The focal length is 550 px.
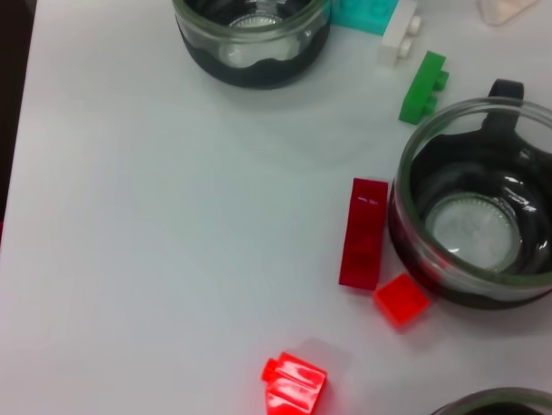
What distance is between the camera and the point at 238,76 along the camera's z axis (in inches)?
10.41

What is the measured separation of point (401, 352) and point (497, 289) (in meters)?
0.05

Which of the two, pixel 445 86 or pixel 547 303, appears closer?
pixel 547 303

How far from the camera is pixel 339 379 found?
218 mm

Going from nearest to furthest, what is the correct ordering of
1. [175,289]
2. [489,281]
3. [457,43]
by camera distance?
[489,281] → [175,289] → [457,43]

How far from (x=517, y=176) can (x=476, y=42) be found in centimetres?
8.6

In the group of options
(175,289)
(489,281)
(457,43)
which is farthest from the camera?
(457,43)

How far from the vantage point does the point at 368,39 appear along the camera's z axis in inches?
11.42

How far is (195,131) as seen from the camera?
27.3 centimetres

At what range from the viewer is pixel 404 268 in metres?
0.23

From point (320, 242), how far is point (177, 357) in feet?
0.25

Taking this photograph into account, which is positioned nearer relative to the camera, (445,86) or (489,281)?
(489,281)

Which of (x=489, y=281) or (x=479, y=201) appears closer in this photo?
(x=489, y=281)

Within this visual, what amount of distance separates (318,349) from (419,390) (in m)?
0.04

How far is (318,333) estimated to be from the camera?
22.6cm

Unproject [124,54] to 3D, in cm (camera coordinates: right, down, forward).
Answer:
(-8.1, -8.2, 29.6)

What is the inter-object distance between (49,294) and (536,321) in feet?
0.67

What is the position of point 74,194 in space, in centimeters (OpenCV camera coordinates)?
(-9.5, -0.6, 26.2)

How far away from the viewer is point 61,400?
8.72 inches

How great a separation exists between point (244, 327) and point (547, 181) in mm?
139

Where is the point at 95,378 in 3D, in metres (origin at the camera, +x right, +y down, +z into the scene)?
(-0.073, 0.069, 0.224)

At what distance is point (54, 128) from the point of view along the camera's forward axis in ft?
0.91

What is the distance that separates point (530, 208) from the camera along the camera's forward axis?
0.775ft
